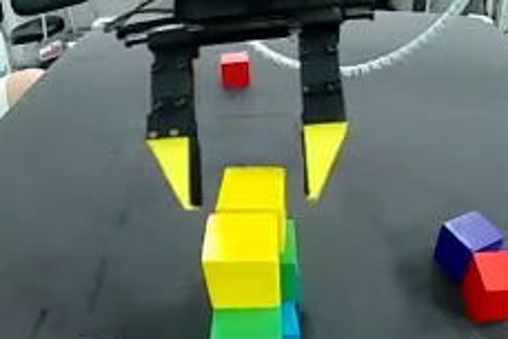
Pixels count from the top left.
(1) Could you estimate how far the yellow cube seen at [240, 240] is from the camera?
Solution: 8 inches
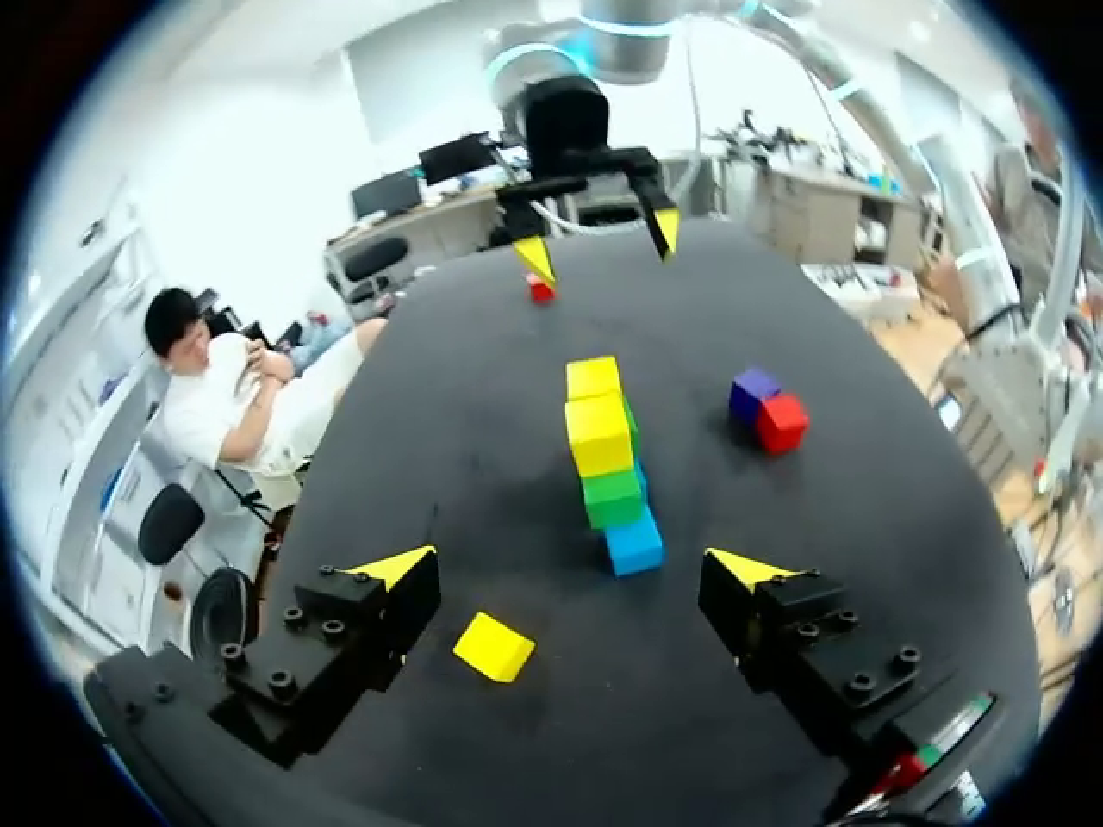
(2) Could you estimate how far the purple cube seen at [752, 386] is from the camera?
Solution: 10 inches
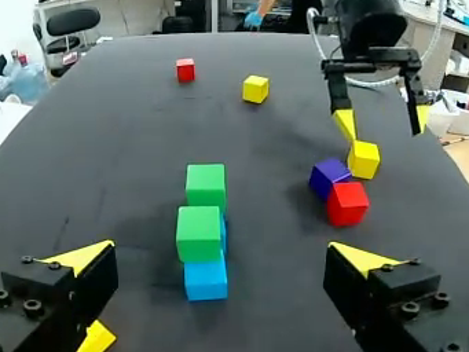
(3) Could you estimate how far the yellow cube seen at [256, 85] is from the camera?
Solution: 17 inches
